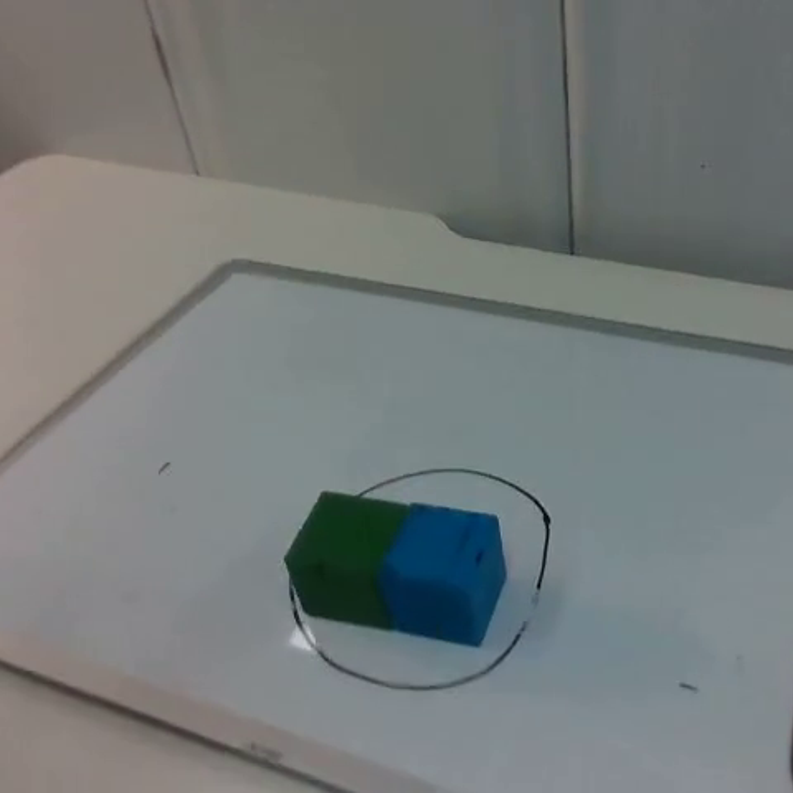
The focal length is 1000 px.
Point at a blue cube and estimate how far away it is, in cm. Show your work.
Location: (443, 574)
Edge pixels: (429, 637), (456, 509)
Apparent span = sqrt((456 - 429)^2 + (637 - 509)^2) = 131 px
True span ≈ 6.6 cm
Depth = focal length * true span / apparent span = 1000 * 6.6 / 131 = 50.4 cm
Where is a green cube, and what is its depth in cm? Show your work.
Location: (332, 560)
Edge pixels: (333, 618), (353, 497)
Apparent span = sqrt((353 - 333)^2 + (618 - 497)^2) = 123 px
True span ≈ 6.3 cm
Depth = focal length * true span / apparent span = 1000 * 6.3 / 123 = 51.2 cm
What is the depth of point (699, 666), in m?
0.490
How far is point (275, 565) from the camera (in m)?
0.565
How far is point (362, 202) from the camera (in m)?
0.901
